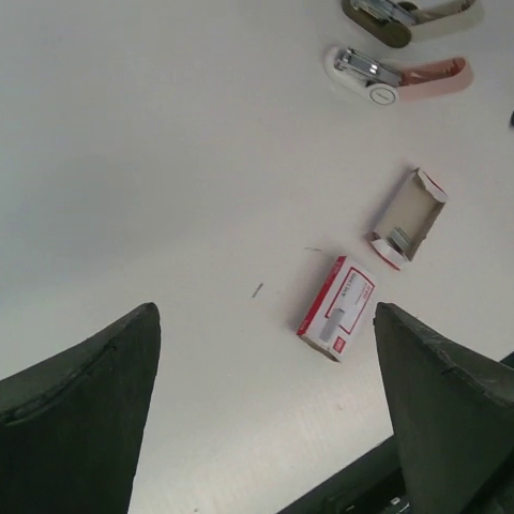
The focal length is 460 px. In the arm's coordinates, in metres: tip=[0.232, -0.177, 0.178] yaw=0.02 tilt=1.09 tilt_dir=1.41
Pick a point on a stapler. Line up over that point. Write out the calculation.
Stapler: pixel (410, 21)
Going straight down, the gripper lands at: (186, 329)
Error right in the picture: about 0.170 m
Error up in the picture: about 0.250 m
Picture right, in the arm's axes = (cos(yaw), sin(yaw)) = (cos(0.02), sin(0.02)) = (1.000, 0.020)
Picture up, in the arm's axes = (-sin(yaw), cos(yaw)) = (-0.020, 1.000)
Move = error right * picture right + error up * picture up = 0.170 * (1.000, 0.020) + 0.250 * (-0.020, 1.000) = (0.165, 0.253) m
Target = tip + move = (0.232, -0.177) + (0.165, 0.253) = (0.397, 0.076) m
Distance to move = sqrt(0.165^2 + 0.253^2) = 0.302 m
Lined up already (within 0.02 m)? 0.302 >= 0.02, so no
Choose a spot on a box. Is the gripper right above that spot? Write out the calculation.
Box: pixel (334, 320)
Going straight down, the gripper lands at: (186, 329)
Error right in the picture: about 0.100 m
Error up in the picture: about 0.006 m
Picture right, in the arm's axes = (cos(yaw), sin(yaw)) = (cos(0.02), sin(0.02)) = (1.000, 0.020)
Picture up, in the arm's axes = (-sin(yaw), cos(yaw)) = (-0.020, 1.000)
Move = error right * picture right + error up * picture up = 0.100 * (1.000, 0.020) + 0.006 * (-0.020, 1.000) = (0.100, 0.008) m
Target = tip + move = (0.232, -0.177) + (0.100, 0.008) = (0.332, -0.169) m
Distance to move = sqrt(0.100^2 + 0.008^2) = 0.100 m
Lined up (within 0.02 m)? 0.100 >= 0.02, so no
